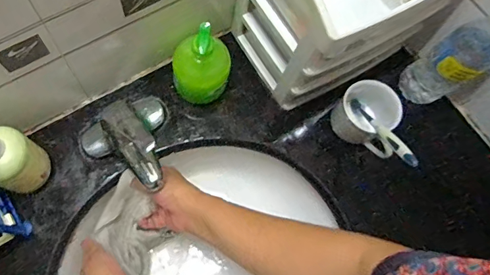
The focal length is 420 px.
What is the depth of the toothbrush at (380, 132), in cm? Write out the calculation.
Edge pixels: (350, 101), (416, 168)
Real size across the view ≈ 12.7 cm
Size in pixels = √((416 − 350)² + (168 − 101)²) = 94 px
Depth = focal length × real size ÷ size in pixels = 420 × 12.7 ÷ 94 = 56.7 cm
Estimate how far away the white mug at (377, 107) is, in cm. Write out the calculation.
Edge pixels: (337, 101), (397, 127)
Real size across the view ≈ 9.5 cm
Size in pixels = √((397 − 337)² + (127 − 101)²) = 65 px
Depth = focal length × real size ÷ size in pixels = 420 × 9.5 ÷ 65 = 61.4 cm
